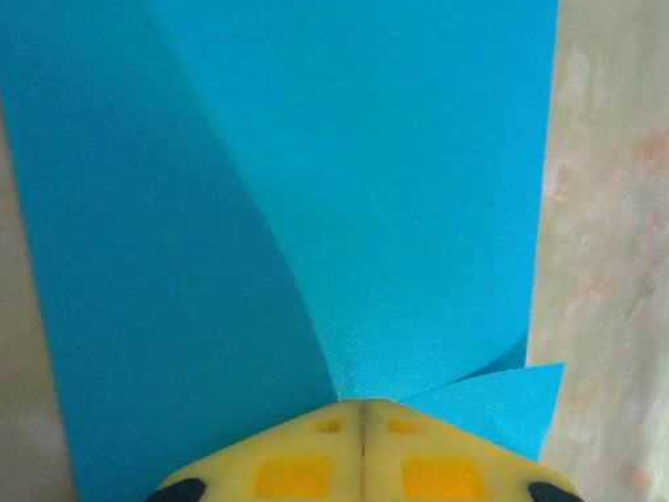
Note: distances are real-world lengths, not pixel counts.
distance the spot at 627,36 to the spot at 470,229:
84 mm
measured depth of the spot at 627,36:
140 mm
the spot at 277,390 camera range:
84 mm
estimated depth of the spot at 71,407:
63 mm
